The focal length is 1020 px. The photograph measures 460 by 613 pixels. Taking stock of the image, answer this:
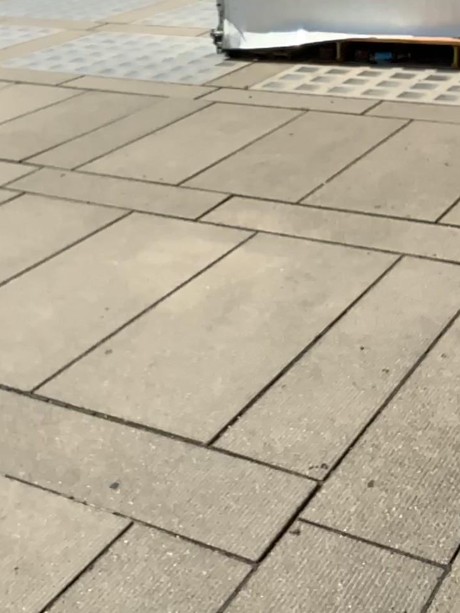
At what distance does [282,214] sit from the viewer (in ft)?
16.3

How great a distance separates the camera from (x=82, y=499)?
3.06 meters

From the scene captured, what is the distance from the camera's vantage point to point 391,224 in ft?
15.8

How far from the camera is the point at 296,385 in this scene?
11.7 feet

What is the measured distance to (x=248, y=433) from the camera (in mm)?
3305

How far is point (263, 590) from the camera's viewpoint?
2.67 meters

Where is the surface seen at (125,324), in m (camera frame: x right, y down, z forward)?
(-0.41, 0.07, 4.05)

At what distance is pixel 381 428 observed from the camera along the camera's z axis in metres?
3.30

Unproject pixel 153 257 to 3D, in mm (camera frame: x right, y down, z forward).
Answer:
(-342, -220, 4589)

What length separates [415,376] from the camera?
358 centimetres

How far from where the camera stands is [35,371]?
3758 mm
